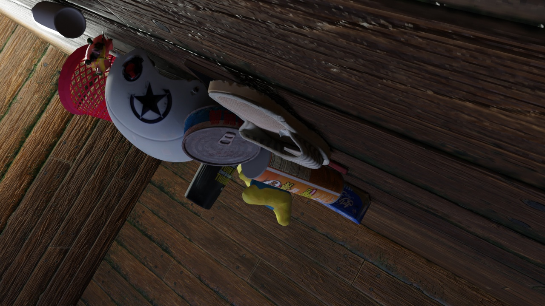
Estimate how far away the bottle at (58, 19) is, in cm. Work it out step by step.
Edges: (32, 8), (85, 28)
True span parallel to the image plane: about 10.6 cm
Span in pixels = sqrt((85 - 32)^2 + (28 - 8)^2) = 57 px
Focal length: about 390 px
Distance = focal length * true span / span in pixels = 390 * 10.6 / 57 = 72.5 cm
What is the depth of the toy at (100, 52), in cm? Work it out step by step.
Edges: (103, 34), (98, 75)
True span parallel to the image plane: about 8.0 cm
Span in pixels = sqrt((103 - 98)^2 + (75 - 34)^2) = 41 px
Distance = focal length * true span / span in pixels = 390 * 8.0 / 41 = 76.1 cm
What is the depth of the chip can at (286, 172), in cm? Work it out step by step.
Edges: (242, 163), (340, 195)
True span parallel to the image plane: about 19.9 cm
Span in pixels = sqrt((340 - 242)^2 + (195 - 163)^2) = 103 px
Distance = focal length * true span / span in pixels = 390 * 19.9 / 103 = 75.3 cm
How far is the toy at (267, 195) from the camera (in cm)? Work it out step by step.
Edges: (237, 170), (291, 203)
True span parallel to the image plane: about 16.0 cm
Span in pixels = sqrt((291 - 237)^2 + (203 - 170)^2) = 63 px
Distance = focal length * true span / span in pixels = 390 * 16.0 / 63 = 99.0 cm
